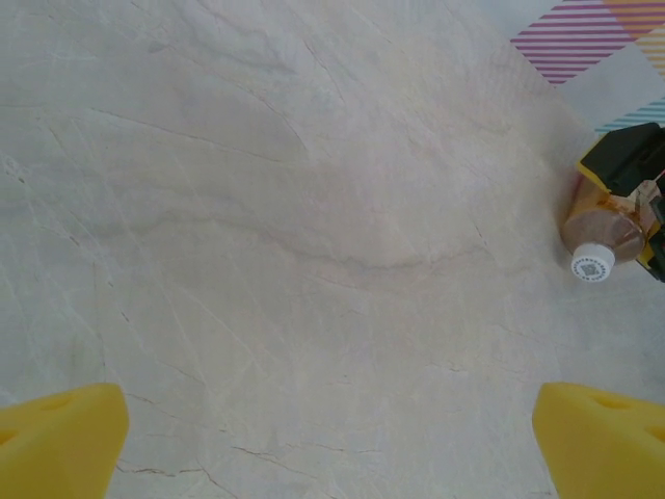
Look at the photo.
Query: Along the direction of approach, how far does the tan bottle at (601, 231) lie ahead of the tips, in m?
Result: roughly 0.261m
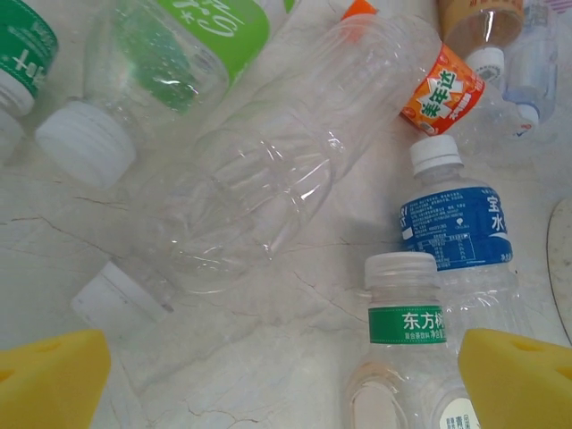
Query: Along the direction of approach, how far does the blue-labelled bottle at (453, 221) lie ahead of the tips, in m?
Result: roughly 0.113m
